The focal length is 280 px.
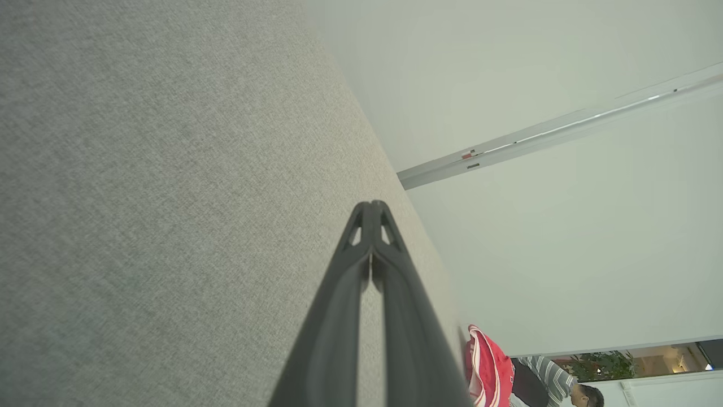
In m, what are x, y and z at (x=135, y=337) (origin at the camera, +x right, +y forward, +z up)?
(-0.112, 0.131, -0.071)

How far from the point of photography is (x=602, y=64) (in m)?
0.578

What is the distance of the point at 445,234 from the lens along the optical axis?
3.091 feet

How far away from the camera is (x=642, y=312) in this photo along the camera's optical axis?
2.880 feet

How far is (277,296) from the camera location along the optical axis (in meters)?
0.201

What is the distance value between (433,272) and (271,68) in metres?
0.437

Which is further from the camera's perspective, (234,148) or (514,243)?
(514,243)

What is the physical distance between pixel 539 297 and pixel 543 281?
0.077 m

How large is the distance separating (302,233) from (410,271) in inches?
6.91

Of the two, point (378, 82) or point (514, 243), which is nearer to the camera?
point (378, 82)

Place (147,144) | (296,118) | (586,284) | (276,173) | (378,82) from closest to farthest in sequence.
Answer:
(147,144)
(276,173)
(296,118)
(378,82)
(586,284)

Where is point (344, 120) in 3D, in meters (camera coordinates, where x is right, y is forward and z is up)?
(-0.022, 0.375, 0.101)

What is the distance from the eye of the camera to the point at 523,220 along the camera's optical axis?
837 mm

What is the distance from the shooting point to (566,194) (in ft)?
2.483

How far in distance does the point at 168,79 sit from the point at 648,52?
846 millimetres

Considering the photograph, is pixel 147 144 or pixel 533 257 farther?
pixel 533 257

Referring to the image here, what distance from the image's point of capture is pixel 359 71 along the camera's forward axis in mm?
710

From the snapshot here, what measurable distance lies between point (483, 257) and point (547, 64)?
0.620 m

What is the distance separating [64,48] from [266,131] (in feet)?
0.416

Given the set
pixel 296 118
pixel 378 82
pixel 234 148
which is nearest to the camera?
pixel 234 148

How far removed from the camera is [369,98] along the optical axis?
2.437ft

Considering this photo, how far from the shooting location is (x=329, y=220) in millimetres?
272

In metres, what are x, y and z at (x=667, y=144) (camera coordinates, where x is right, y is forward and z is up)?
(0.735, 0.625, 0.120)
